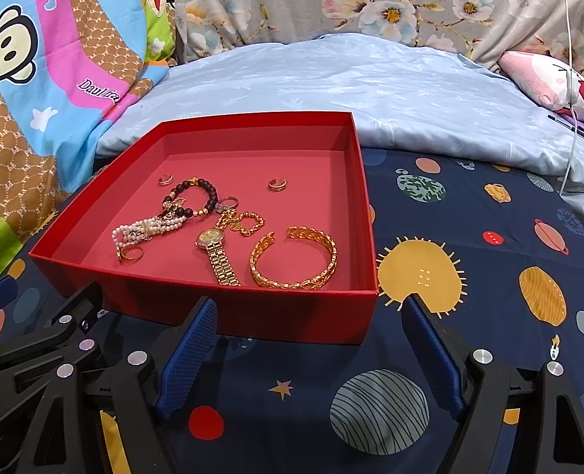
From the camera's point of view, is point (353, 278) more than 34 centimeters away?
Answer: No.
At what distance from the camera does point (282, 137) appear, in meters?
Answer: 0.310 meters.
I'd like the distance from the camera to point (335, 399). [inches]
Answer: 4.8 inches.
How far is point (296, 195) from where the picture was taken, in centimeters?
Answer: 25.2 centimeters.
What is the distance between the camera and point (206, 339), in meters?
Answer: 0.101 meters.
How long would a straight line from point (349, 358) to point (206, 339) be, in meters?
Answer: 0.078 meters.
